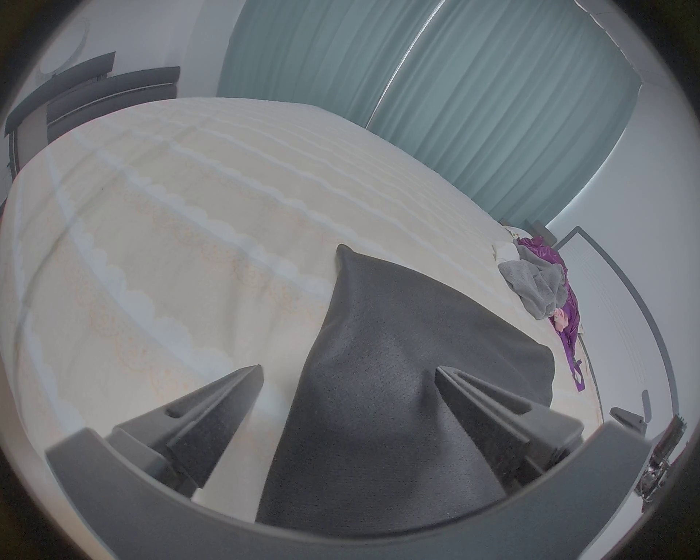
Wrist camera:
Operator: Between pixel x=465, y=232 and pixel x=370, y=241, what's the distance (metres)? Roughly is fine. Digits only.
Robot: 0.33
Operator: How far does pixel x=468, y=141 sit from pixel x=257, y=294 (metres)? Roughly is fine. Digits only.
Robot: 1.63
Operator: How far is it from pixel x=489, y=156 over to pixel x=314, y=320 (metres)? Roughly is fine. Digits only.
Robot: 1.67
Operator: camera-to-pixel x=465, y=232 minus camera-to-pixel x=257, y=294 (metres)? Roughly is fine. Digits only.
Robot: 0.29
Operator: What distance separates pixel x=343, y=257 from the camera (metres)? Roughly is fine. Digits only.
Robot: 0.15
